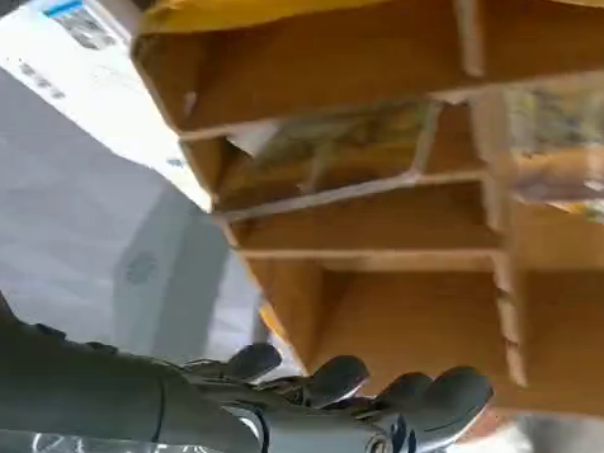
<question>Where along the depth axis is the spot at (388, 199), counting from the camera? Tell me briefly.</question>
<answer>It's roughly 7.7 in from the lens.</answer>
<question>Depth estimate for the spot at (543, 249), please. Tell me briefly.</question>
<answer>It's roughly 8.6 in from the lens.</answer>
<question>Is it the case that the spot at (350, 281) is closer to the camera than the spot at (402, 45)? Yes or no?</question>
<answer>No</answer>
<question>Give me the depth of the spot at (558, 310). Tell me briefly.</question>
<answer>Looks like 8.5 in.</answer>
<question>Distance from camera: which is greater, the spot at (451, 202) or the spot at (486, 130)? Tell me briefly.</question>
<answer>The spot at (451, 202) is the more distant one.</answer>
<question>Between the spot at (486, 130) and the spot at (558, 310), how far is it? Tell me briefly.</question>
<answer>It's about 4.2 in.</answer>
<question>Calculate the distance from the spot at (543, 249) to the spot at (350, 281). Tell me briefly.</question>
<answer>roughly 3.6 in</answer>
